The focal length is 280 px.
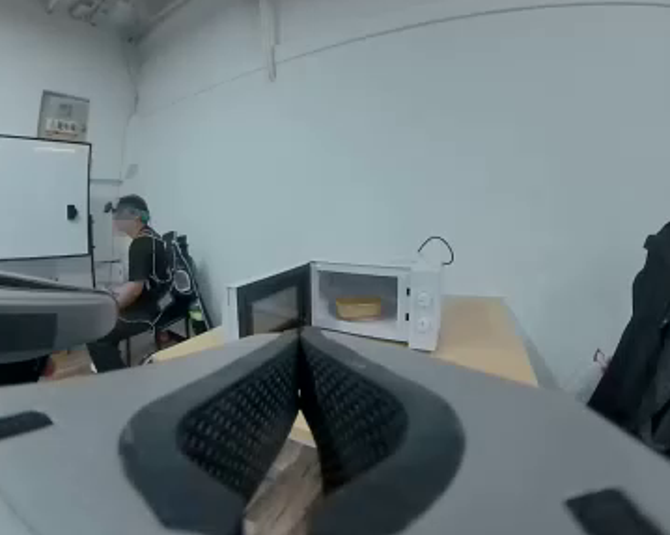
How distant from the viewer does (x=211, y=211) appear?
5.868ft

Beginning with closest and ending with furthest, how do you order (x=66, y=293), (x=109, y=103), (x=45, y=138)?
(x=66, y=293) < (x=45, y=138) < (x=109, y=103)

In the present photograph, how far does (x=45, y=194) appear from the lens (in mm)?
1353

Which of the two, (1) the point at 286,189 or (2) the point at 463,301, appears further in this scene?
(1) the point at 286,189

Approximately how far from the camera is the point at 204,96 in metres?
1.629

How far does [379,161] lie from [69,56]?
275.6cm

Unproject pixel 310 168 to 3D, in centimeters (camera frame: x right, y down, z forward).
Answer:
(-12.7, -52.8, 144.7)

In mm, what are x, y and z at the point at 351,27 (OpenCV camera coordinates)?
(124, -1280, 1163)

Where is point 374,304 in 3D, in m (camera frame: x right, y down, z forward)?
(0.130, 0.126, 0.969)

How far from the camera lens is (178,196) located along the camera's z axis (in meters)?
1.903

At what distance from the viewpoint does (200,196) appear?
180.6 centimetres

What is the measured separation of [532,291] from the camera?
1186 mm

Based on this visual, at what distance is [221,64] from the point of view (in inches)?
59.89

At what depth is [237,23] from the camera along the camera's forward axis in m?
1.395

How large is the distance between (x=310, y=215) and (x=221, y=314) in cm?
101.3

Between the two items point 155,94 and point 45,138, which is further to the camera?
point 155,94

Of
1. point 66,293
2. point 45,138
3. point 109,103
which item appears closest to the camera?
point 66,293

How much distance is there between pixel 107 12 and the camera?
1288mm

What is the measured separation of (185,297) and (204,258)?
1.230 feet

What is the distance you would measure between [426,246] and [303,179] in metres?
0.733

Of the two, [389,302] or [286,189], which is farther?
[286,189]

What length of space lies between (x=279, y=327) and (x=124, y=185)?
2322 mm

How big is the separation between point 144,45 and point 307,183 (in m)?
2.381
